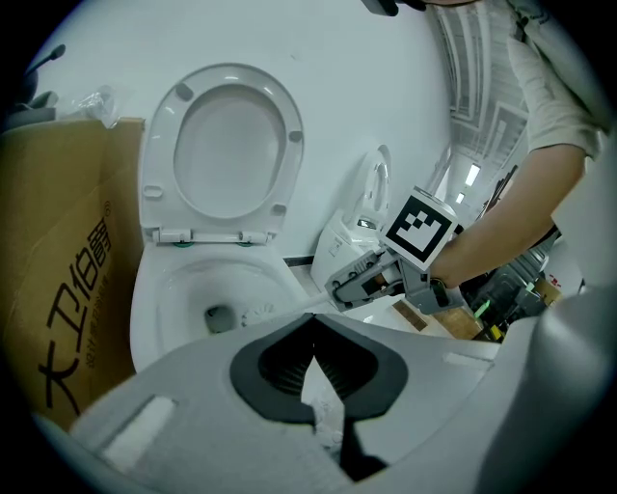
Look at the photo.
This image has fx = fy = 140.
Q: I need the actual distance from the spot at pixel (214, 157) to the spot at pixel (350, 271), not the on-screen one. I need it in inches.
A: 14.0
Q: What's the distance from my viewpoint to the spot at pixel (364, 262) (inches)?
A: 8.2
Q: The spot at pixel (333, 113) is how far from the spot at pixel (206, 193) (inches)?
A: 25.8
Q: Say how far the spot at pixel (426, 150) is from the spot at pixel (251, 333). I need it in inches.
A: 87.8
Q: Which one is more distant from the lens: the spot at pixel (426, 150) or the spot at pixel (350, 271)?
A: spot at pixel (426, 150)
Q: Which is the closer of the two, the spot at pixel (251, 333) or the spot at pixel (206, 193)?
A: spot at pixel (251, 333)
Q: Farther one, the spot at pixel (333, 113) or the spot at pixel (214, 157)?
A: spot at pixel (333, 113)
